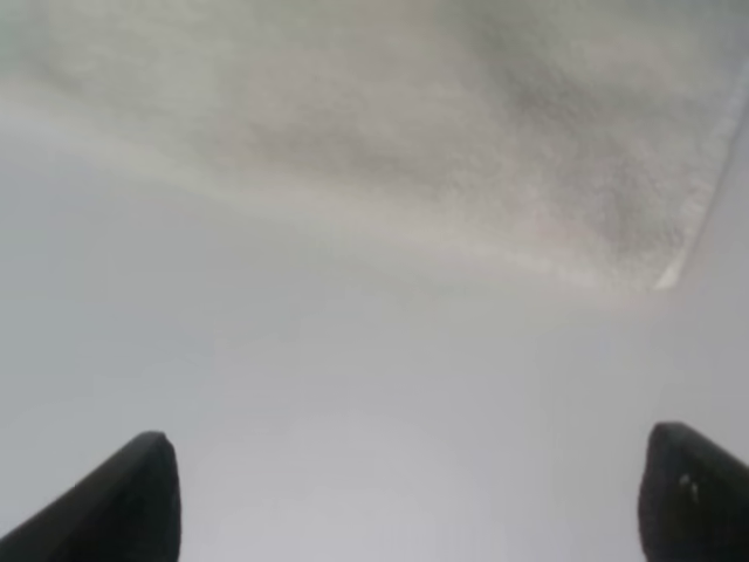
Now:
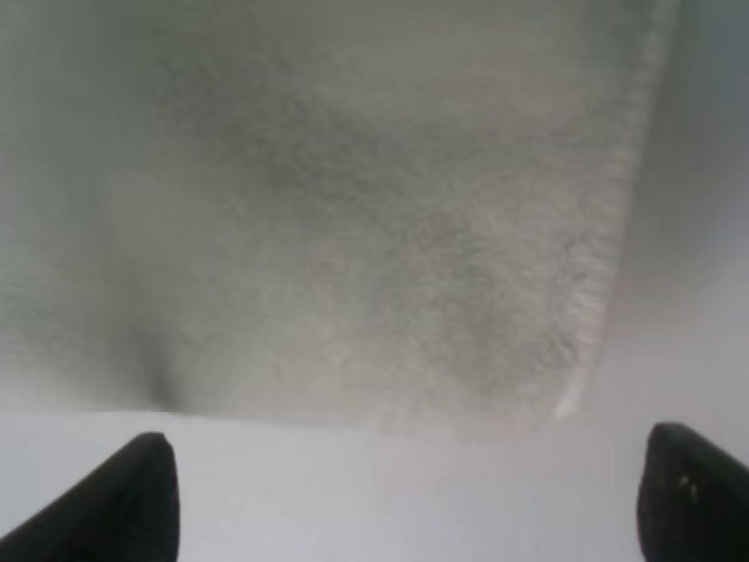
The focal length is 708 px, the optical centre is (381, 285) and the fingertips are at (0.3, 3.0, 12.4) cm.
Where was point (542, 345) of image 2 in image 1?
[661, 230]
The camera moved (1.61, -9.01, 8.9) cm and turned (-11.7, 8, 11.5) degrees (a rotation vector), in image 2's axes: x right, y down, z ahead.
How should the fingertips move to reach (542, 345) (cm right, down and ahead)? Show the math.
Match in image 1: (661, 230)
Lens distortion: small
Without the rotation = (661, 230) rotated by (11.7, -8, -11.5) degrees = (531, 41)
Shift in y = 41 - 345 = -304 px
Pixels from centre = 41 - 285 = -244 px
Depth = (focal length × move down - pixels from centre × move ahead) / shift = (708 × (-9.01) - (-244) × 8.9) / (-304) = (-6379.08 - (-2171.6)) / (-304) = -4207.48 / (-304) = 13.8 cm
Right of the camera = (x - centre x) × depth / focal length = (542 - 381) × 13.8 / 708 = 3.1 cm
Down from the camera = (y - centre y) × depth / focal length = (345 - 285) × 13.8 / 708 = 1.2 cm
From the fingertips = (right, down, depth) - fingertips = (3.1, 1.2, 13.8) - (0.3, 3.0, 12.4) = (2.8, -1.8, 1.4) cm
Between the fingers? no
